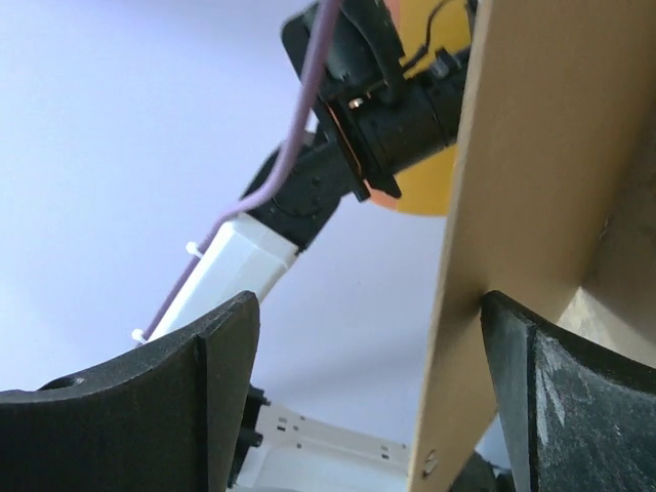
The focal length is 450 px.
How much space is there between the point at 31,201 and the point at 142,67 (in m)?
0.253

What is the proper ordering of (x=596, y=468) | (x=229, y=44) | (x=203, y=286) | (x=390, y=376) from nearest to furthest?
(x=596, y=468)
(x=203, y=286)
(x=229, y=44)
(x=390, y=376)

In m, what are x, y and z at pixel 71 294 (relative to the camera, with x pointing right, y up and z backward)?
(-0.386, -0.074, -0.713)

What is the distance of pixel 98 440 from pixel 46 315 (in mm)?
773

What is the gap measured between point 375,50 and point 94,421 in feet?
0.855

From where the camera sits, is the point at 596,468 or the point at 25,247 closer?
the point at 596,468

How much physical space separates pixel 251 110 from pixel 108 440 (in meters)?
0.585

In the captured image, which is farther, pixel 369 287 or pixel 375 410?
pixel 375 410

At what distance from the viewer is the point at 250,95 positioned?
23.72 inches

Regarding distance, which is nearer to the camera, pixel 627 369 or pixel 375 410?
pixel 627 369

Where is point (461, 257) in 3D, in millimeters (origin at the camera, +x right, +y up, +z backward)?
(39, -3, -126)

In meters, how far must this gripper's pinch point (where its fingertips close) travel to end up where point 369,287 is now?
0.547

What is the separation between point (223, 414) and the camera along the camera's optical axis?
0.378 feet

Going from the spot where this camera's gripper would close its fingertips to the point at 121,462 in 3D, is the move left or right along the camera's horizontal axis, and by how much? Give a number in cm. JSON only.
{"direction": "left", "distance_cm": 4.6}

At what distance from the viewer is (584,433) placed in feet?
0.236

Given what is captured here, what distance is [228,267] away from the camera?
32.8cm

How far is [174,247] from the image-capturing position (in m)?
0.682

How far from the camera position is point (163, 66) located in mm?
596

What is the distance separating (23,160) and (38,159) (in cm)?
2.0

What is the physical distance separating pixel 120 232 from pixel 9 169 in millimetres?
159

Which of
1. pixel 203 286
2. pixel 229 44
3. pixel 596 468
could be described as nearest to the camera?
pixel 596 468

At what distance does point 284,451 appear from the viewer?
397 millimetres

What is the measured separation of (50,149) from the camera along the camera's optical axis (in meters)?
0.640

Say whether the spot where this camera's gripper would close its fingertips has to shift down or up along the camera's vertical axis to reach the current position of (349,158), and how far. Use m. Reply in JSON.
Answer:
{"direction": "up", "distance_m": 0.076}

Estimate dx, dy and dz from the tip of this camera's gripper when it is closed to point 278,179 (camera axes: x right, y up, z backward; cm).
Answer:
(-4.5, 6.0, -14.1)

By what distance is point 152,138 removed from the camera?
0.629m

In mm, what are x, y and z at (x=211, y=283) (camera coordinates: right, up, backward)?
(-84, -27, -335)
